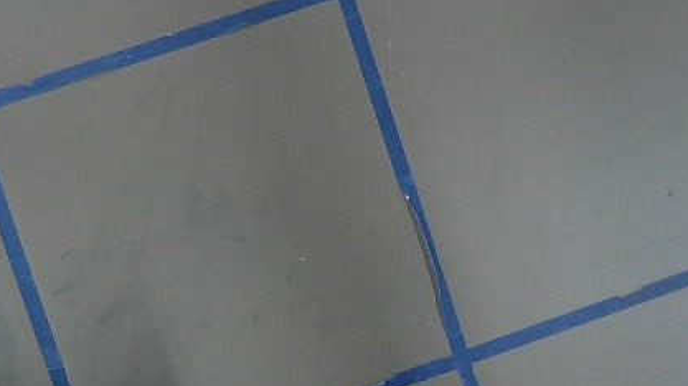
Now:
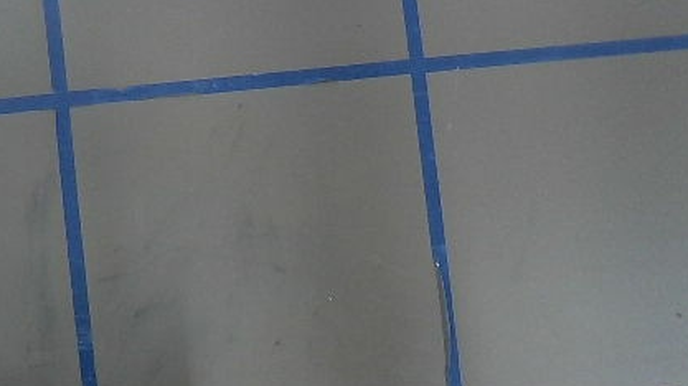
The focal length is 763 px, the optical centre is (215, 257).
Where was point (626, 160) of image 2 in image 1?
[585, 42]
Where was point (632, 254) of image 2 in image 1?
[610, 141]
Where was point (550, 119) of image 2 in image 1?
[496, 15]
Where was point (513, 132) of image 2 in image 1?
[460, 38]
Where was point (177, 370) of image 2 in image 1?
[157, 368]
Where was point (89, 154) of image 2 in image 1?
[11, 161]
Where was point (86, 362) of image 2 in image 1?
[59, 381]
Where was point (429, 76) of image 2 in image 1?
out of view
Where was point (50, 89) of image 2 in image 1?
out of view
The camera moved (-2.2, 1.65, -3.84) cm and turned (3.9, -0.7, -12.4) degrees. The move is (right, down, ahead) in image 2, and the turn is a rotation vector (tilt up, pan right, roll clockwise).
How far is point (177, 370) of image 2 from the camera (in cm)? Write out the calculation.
Same point in image 1: (157, 368)
Lens distortion: small
Without the rotation = (157, 368) rotated by (-3.9, 0.7, 12.4) degrees = (137, 407)
Shift in x = 137 - 177 = -40 px
Pixels from centre = 137 - 215 = -78 px
Depth = (focal length * move right - pixels from centre * move ahead) / shift = (763 * (-2.2) - (-78) * (-3.84)) / (-40) = (-1678.6 - 299.52) / (-40) = -1978.12 / (-40) = 49.5 cm
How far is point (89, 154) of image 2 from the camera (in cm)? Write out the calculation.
Same point in image 1: (11, 161)
Lens distortion: small
Without the rotation = (11, 161) rotated by (-3.9, 0.7, 12.4) degrees = (42, 173)
Shift in x = 42 - 89 = -47 px
Pixels from centre = 42 - 215 = -173 px
Depth = (focal length * move right - pixels from centre * move ahead) / shift = (763 * (-2.2) - (-173) * (-3.84)) / (-47) = (-1678.6 - 664.32) / (-47) = -2342.92 / (-47) = 49.8 cm
